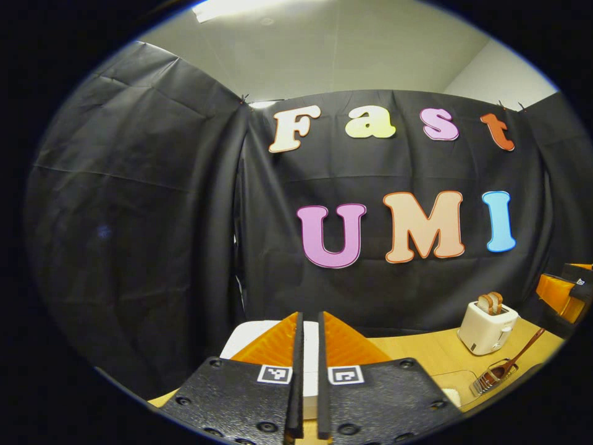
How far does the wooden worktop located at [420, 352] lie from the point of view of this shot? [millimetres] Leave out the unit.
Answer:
387
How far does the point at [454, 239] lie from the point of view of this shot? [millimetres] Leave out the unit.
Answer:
585
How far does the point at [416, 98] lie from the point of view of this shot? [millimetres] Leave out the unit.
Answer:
701
